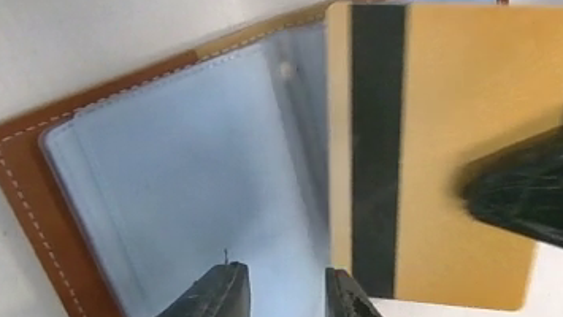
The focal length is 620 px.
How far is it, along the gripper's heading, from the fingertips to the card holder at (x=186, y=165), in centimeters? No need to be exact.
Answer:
Looks like 3 cm.
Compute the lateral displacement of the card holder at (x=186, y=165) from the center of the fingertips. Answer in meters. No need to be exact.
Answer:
I'd say 0.03 m to the left.
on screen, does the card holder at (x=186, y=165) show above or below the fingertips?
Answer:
In the photo, the card holder at (x=186, y=165) is above the fingertips.
